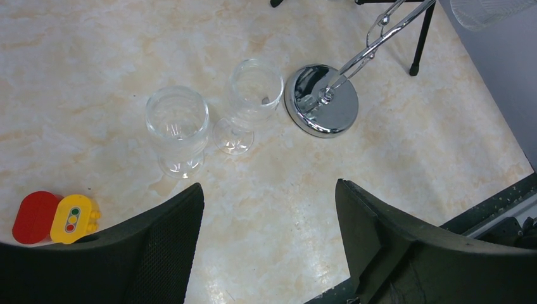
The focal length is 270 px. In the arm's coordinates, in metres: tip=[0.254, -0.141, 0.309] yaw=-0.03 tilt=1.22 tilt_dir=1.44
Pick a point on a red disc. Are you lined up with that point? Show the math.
Red disc: pixel (32, 225)
Going straight down, the gripper lands at: (222, 225)
Gap right in the picture ≈ -0.230 m
Gap up in the picture ≈ -0.007 m
Picture right, in the arm's axes = (cos(yaw), sin(yaw)) = (cos(-0.03), sin(-0.03)) = (1.000, -0.030)
Picture up, in the arm's axes = (-sin(yaw), cos(yaw)) = (0.030, 1.000)
Move = gap right × picture right + gap up × picture up = -0.230 × (1.000, -0.030) + (-0.007) × (0.030, 1.000) = (-0.230, 0.000) m
Goal = tip + move = (0.254, -0.141) + (-0.230, 0.000) = (0.024, -0.141) m
Length of the move = √((-0.230)² + 0.000²) = 0.230 m
Lined up (within 0.02 m)? 0.230 ≥ 0.02, so no
